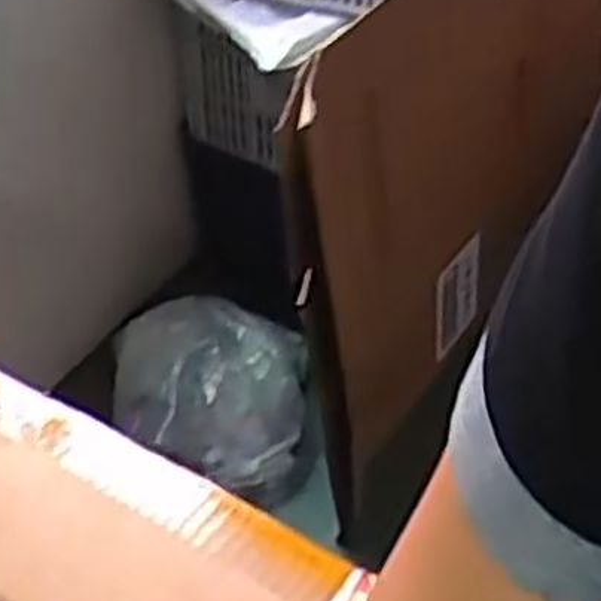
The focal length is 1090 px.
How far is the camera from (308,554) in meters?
0.594

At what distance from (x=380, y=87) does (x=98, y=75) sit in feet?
1.725

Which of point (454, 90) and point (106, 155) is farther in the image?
point (106, 155)

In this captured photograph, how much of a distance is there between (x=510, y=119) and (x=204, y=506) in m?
1.210

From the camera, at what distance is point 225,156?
1.857m

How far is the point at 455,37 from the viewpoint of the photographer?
148.4cm

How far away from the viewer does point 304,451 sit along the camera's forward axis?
5.330 ft

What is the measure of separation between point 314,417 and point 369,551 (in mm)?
220

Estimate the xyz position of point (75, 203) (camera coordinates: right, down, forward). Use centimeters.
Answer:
(-39.3, -17.0, 188.3)

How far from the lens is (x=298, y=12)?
1412 mm

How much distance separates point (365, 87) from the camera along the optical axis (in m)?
1.322

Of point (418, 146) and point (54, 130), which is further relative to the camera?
point (54, 130)

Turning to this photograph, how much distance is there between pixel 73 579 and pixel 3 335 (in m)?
1.480

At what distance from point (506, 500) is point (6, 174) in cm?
151.8

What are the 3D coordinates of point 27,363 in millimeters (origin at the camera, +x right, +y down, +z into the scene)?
(-515, 119, 2050)

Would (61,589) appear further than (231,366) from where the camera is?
No

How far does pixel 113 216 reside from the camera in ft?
6.536

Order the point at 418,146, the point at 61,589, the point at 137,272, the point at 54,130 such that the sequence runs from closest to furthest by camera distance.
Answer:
the point at 61,589, the point at 418,146, the point at 54,130, the point at 137,272

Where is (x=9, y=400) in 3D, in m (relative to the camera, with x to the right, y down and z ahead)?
(-0.181, 0.062, 0.679)

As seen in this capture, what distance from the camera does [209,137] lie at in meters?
1.789

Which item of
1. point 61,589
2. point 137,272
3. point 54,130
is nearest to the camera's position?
point 61,589

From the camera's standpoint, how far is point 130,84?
69.32 inches

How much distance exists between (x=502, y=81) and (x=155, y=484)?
45.62 inches
